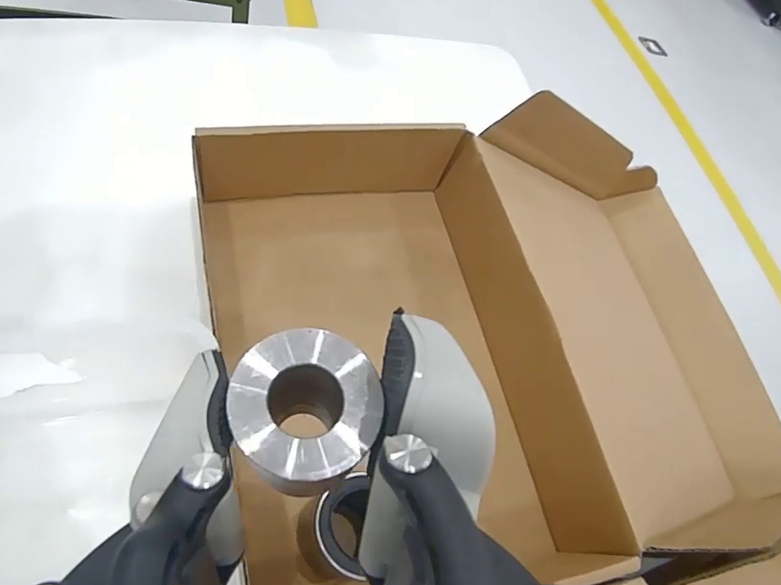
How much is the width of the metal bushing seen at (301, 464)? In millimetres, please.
About 38 millimetres across.
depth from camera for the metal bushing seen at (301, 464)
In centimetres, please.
I'd estimate 10.6 centimetres.
